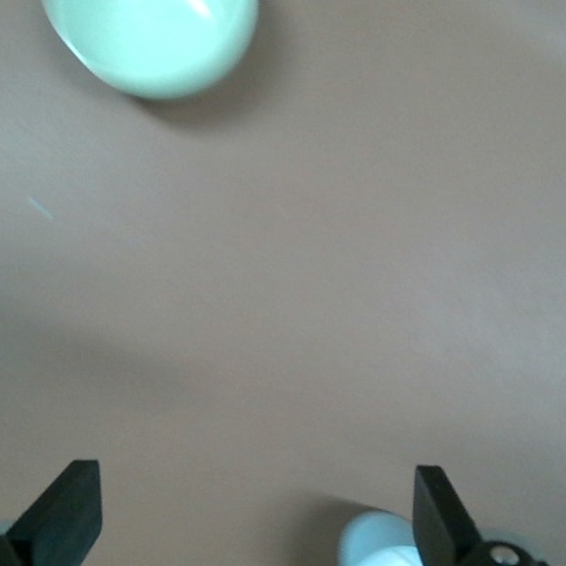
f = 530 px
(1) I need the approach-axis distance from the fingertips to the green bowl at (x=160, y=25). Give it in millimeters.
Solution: 249 mm.
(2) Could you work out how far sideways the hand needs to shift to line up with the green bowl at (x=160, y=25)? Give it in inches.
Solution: 3.4 in to the left.
